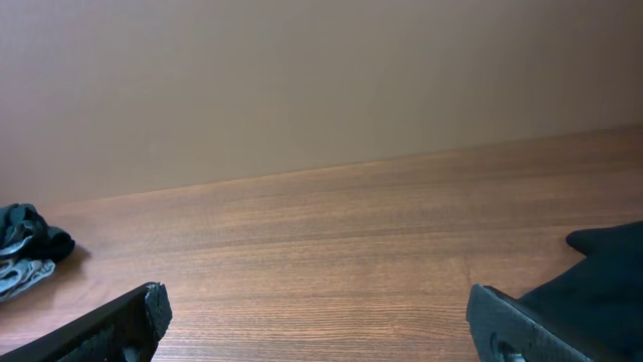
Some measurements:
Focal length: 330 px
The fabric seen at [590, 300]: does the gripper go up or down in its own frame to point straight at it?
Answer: down
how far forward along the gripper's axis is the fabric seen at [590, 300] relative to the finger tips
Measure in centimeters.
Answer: 12.0
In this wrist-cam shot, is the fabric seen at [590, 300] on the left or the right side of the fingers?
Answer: right
